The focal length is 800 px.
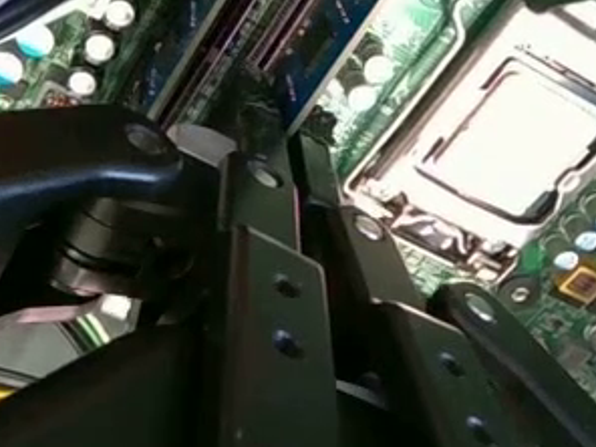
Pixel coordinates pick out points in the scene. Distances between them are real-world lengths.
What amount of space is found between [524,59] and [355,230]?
75 mm

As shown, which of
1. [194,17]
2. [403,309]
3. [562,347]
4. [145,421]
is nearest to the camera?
[145,421]

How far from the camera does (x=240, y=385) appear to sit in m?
0.07

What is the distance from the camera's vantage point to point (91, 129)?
0.350ft

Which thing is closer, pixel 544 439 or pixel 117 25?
pixel 544 439

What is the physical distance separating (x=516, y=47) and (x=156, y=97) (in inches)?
3.11

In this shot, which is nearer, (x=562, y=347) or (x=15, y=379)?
(x=15, y=379)

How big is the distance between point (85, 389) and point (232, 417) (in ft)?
0.05

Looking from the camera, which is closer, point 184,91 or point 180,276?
point 180,276

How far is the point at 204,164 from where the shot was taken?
4.95 inches

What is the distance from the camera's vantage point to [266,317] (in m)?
0.09

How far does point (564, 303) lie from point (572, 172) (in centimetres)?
4.9

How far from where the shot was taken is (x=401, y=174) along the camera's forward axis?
0.630 feet

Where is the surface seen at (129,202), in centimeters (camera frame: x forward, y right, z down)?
(10.7, -2.3, -0.3)

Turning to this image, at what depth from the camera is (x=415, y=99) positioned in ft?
0.60

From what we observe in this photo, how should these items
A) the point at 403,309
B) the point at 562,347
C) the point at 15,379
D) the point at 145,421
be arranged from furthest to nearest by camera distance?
the point at 562,347 → the point at 15,379 → the point at 403,309 → the point at 145,421

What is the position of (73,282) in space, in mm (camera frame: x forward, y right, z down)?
(106, -30, 8)

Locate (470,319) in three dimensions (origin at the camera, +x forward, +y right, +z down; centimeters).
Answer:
(11.8, 2.4, 1.3)

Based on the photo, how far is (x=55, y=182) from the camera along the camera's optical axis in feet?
0.31

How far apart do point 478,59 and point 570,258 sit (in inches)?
2.47

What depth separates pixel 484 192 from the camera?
0.20 meters

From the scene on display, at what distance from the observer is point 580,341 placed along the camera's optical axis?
239mm

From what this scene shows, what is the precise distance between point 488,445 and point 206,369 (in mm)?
30
